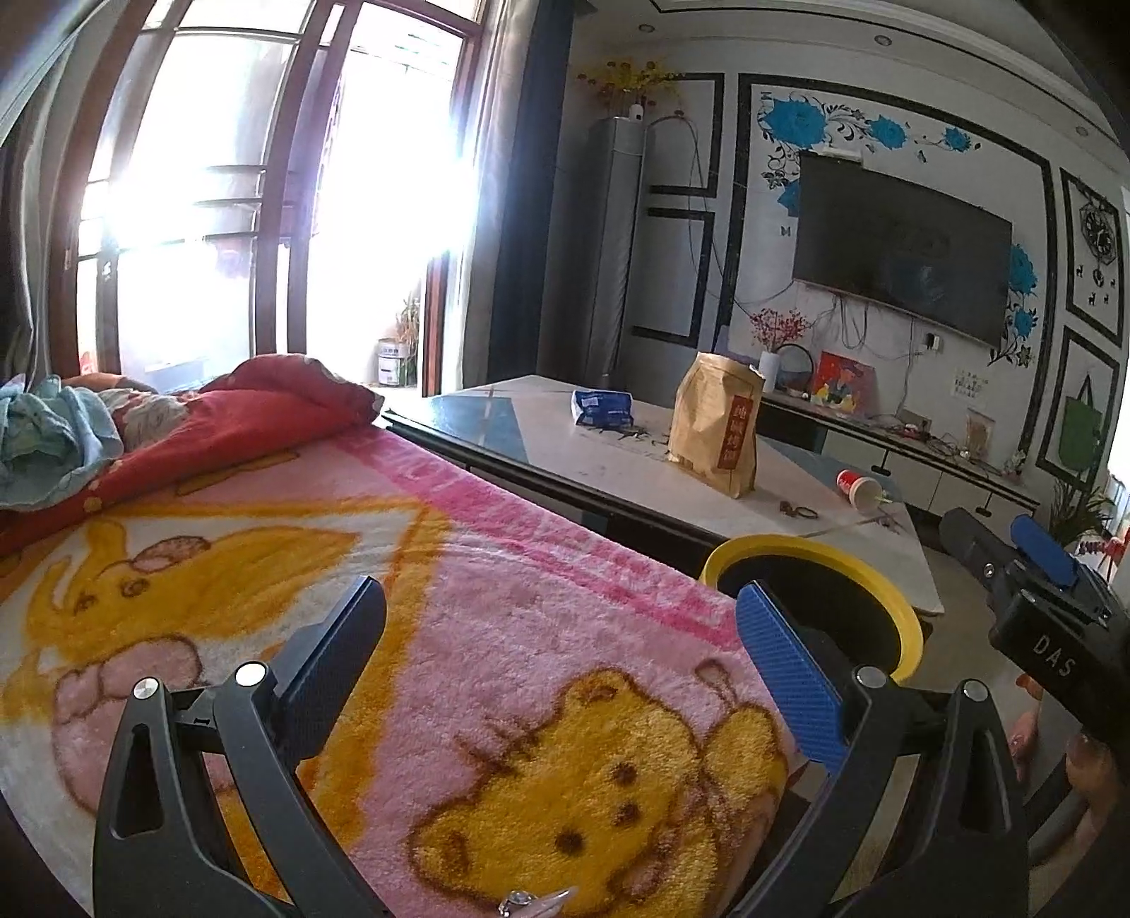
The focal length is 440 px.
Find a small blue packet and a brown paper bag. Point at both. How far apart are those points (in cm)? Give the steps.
Small blue packet: pixel (594, 406), depth ≈ 111.1 cm
Brown paper bag: pixel (720, 390), depth ≈ 77.6 cm
Offset across the image ≈ 21.6 cm
Depth offset = 111.1 - 77.6 = 33.5 cm
Total distance = √(offset across the image² + depth offset²) = √(21.6² + 33.5²) = 39.9 cm
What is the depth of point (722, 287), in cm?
214.9
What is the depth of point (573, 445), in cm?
96.7
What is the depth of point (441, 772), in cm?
15.8
